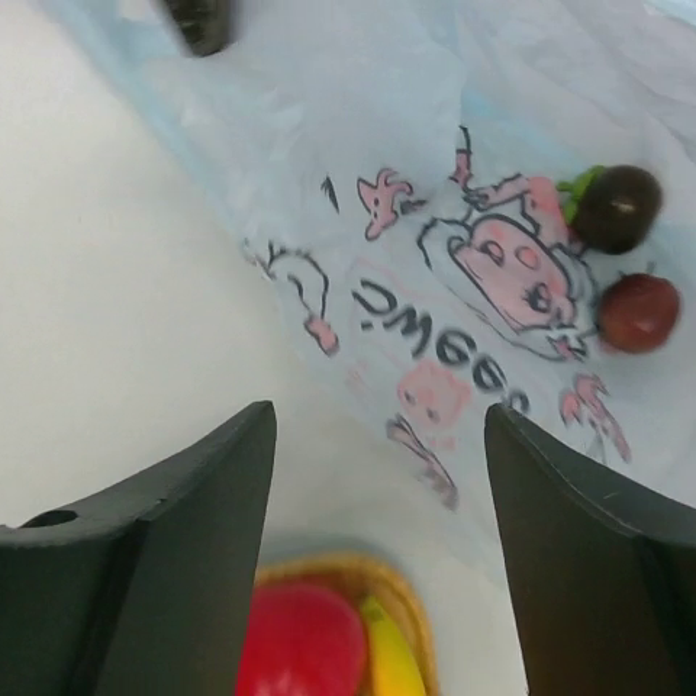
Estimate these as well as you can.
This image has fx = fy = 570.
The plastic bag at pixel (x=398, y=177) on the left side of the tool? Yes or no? No
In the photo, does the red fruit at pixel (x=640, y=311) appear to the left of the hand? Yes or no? No
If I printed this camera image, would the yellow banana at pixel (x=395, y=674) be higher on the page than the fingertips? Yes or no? No.
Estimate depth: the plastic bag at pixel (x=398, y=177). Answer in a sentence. I'd say 39 cm.
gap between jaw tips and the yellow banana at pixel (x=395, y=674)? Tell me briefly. 18 cm, roughly.
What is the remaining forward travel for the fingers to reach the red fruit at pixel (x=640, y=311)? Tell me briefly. Still 19 cm.
